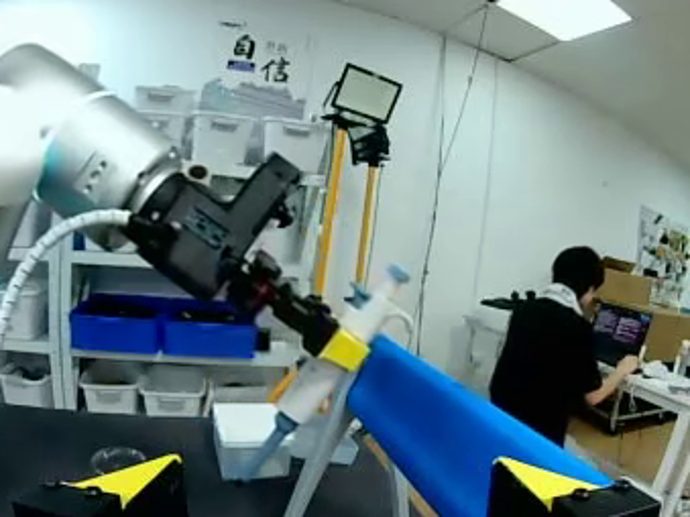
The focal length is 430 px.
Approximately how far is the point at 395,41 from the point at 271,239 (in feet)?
5.366

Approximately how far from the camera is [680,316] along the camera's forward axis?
259.4 cm

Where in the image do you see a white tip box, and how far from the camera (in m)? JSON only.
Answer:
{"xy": [235, 428], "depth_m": 0.564}

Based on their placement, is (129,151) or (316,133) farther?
(316,133)

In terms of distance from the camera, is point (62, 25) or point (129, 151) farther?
point (62, 25)

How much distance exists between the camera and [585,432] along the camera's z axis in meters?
2.569

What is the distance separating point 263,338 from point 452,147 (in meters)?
1.745

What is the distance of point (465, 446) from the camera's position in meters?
0.208

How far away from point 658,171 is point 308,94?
3642mm

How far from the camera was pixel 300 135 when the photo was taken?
73.19 inches

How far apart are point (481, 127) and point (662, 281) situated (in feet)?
9.091

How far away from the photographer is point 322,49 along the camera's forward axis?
7.901 feet

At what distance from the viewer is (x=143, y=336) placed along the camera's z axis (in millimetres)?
1654

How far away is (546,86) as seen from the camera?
2.982m

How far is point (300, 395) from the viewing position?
1.067 ft

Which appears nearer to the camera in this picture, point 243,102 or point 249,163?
point 249,163

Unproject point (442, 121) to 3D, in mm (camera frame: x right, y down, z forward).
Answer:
(638, -918, 2693)

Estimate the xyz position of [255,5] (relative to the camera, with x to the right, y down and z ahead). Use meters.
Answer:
(-0.529, -1.561, 2.254)
